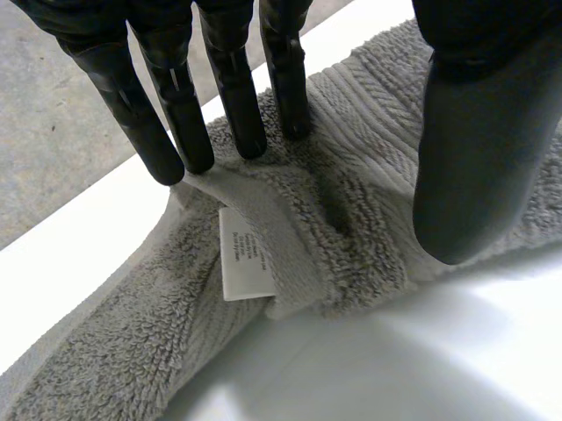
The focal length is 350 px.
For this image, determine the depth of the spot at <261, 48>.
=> Roughly 66.0 cm.
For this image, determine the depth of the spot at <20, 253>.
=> Roughly 43.3 cm.
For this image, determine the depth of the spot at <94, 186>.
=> Roughly 53.2 cm.
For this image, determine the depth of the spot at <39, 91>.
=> Roughly 49.8 cm.
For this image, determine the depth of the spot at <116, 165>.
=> Roughly 57.8 cm.
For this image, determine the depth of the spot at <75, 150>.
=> Roughly 54.1 cm.
